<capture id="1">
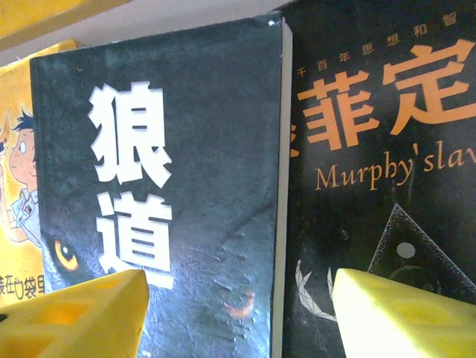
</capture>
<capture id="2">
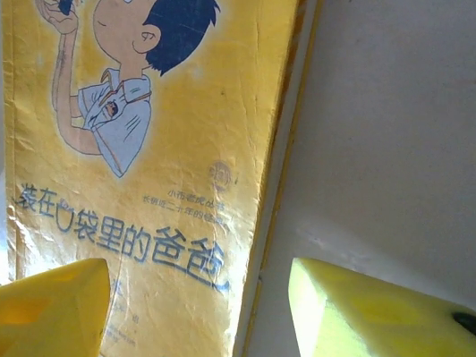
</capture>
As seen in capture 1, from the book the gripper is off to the right.
